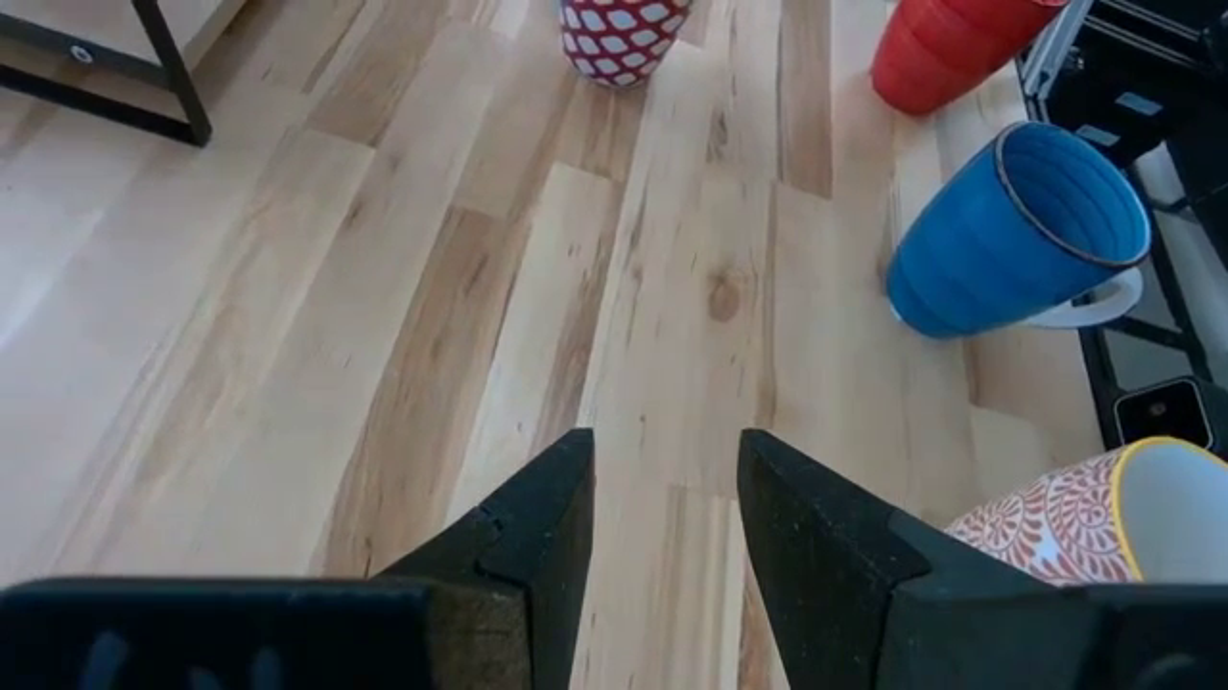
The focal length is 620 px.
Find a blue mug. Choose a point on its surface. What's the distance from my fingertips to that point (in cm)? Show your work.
Where the fingertips would meet: at (676, 458), depth ≈ 11.0 cm
Blue mug: at (1029, 232), depth ≈ 28.0 cm
Ahead = object depth - fingertip depth = 28.0 - 11.0 = 17.0 cm
Right of the fingertips ≈ 17.7 cm
Down from the fingertips ≈ -7.2 cm
Total distance = √(ahead² + right² + down²) = √(17.0² + 17.7² + (-7.2)²) = 25.6 cm
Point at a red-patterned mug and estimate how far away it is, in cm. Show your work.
Position in the image: (620, 31)
Opposite edges: (563, 44), (672, 44)
Span in the image = 672 - 563 = 109 px
True span ≈ 6.6 cm
Depth = focal length × true span / span in the image = 620 × 6.6 / 109 = 37.5 cm
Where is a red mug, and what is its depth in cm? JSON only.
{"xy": [952, 39], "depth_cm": 40.5}
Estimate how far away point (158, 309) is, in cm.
25.7
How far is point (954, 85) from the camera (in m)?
0.435
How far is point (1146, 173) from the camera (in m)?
2.261
